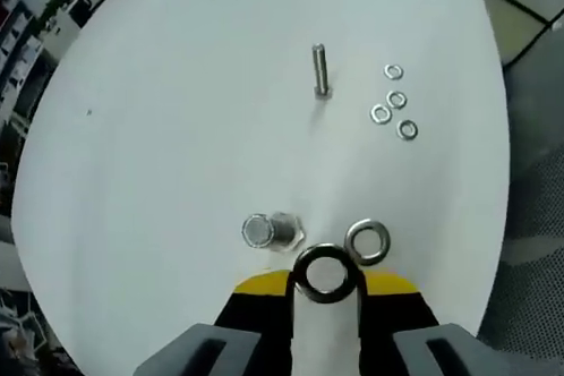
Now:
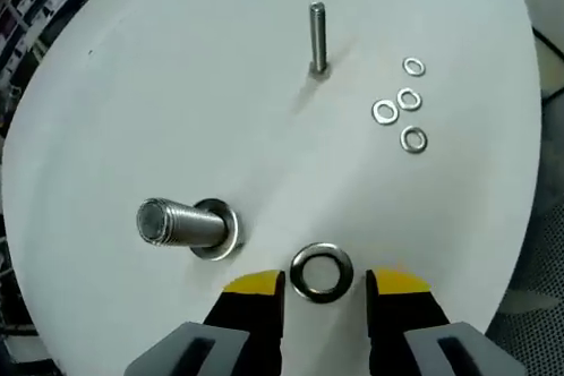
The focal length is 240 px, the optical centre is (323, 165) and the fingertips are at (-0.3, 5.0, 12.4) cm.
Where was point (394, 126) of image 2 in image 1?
[390, 122]
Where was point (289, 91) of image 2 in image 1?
[304, 114]
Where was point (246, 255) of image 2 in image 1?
[308, 245]
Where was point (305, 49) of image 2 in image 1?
[304, 76]
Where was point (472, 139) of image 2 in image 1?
[450, 119]
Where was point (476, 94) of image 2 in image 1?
[446, 82]
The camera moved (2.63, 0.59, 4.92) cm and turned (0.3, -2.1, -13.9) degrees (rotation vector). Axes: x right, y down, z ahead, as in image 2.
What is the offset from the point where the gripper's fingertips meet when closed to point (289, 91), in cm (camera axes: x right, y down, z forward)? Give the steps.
Match in image 1: (304, 114)
Lens distortion: small
With the camera's turn undone = (304, 114) rotated by (-0.3, 2.1, 13.9) degrees = (325, 113)
Disparity in x = 325 − 289 = 36 px
Pixels from centre = 325 − 323 = 2 px
Depth = (focal length × move right − pixels from centre × move ahead) / disparity = (240 × 2.63 − 2 × 4.92) / 36 = (631.2 − 9.84) / 36 = 621.36 / 36 = 17.3 cm
Right of the camera ≈ -2.5 cm
Down from the camera ≈ -5.5 cm
From the fingertips = (right, down, depth) − fingertips = (-2.5, -5.5, 17.3) − (-0.3, 5.0, 12.4) = (-2.2, -10.5, 4.9) cm
Between the fingers? no
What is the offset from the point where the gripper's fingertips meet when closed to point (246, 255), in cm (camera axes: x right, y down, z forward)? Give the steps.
Match in image 1: (308, 245)
Lens distortion: too large to triangulate
Depth ≈ 13.2 cm
Right of the camera ≈ -4.6 cm
Down from the camera ≈ 5.4 cm
From the fingertips = (right, down, depth) − fingertips = (-4.6, 5.4, 13.2) − (-0.3, 5.0, 12.4) = (-4.3, 0.4, 0.8) cm
Between the fingers? maybe
